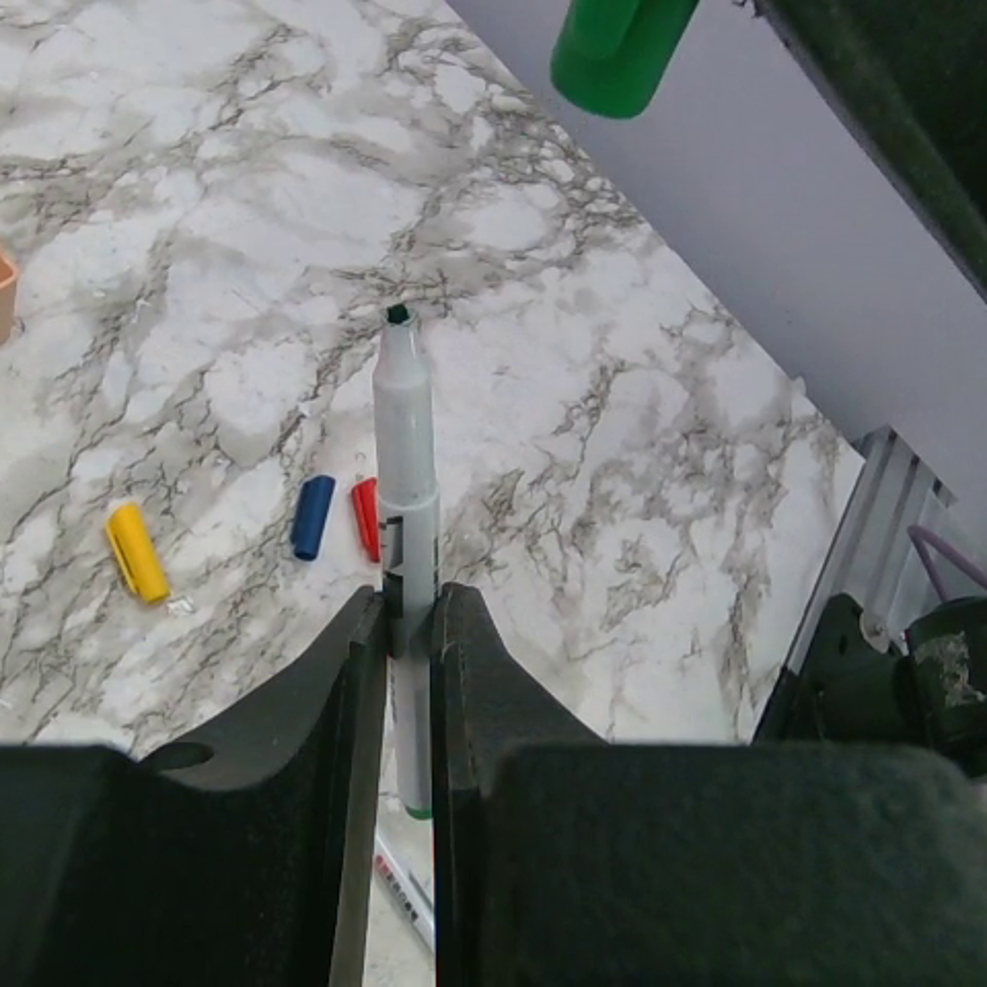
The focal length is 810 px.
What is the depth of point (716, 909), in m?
0.030
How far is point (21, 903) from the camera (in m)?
0.030
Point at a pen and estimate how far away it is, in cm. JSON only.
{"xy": [399, 379], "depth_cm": 10.8}
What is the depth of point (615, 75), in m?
0.074
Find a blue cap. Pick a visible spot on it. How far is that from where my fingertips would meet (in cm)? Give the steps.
Where the fingertips would meet: at (412, 604), depth ≈ 14.9 cm
Blue cap: at (313, 502), depth ≈ 37.7 cm
Ahead = object depth - fingertip depth = 37.7 - 14.9 = 22.8 cm
Right of the fingertips ≈ -5.7 cm
Down from the fingertips ≈ -1.9 cm
Straight-line distance = √(ahead² + right² + down²) = √(22.8² + (-5.7)² + (-1.9)²) = 23.6 cm
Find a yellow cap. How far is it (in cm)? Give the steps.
Location: (130, 543)
Edge pixels: (117, 508), (154, 602)
Size in the image = √((154 - 117)² + (602 - 508)²) = 101 px
True size ≈ 4.2 cm
Depth = focal length · true size / size in the image = 810 · 4.2 / 101 = 33.7 cm
